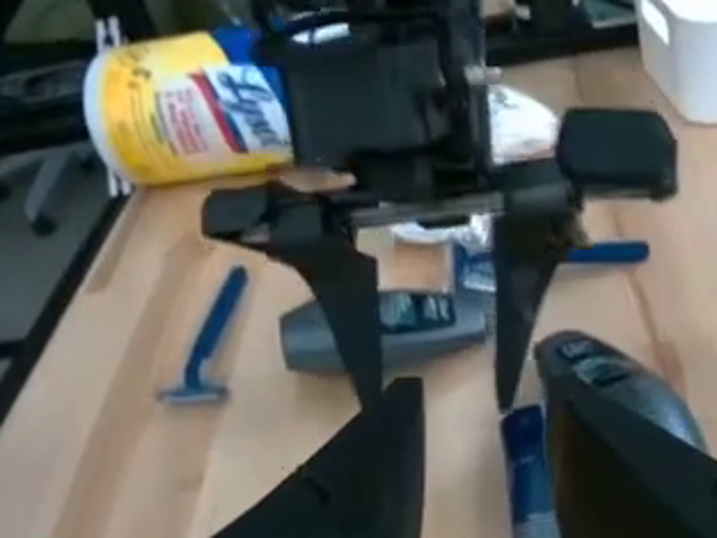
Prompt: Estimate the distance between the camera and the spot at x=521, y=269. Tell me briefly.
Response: I'd say 27.4 cm.

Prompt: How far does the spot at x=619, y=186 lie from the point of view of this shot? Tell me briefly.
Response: It's about 25.6 cm away.

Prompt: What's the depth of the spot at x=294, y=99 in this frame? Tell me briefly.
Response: Somewhere near 24.6 cm.

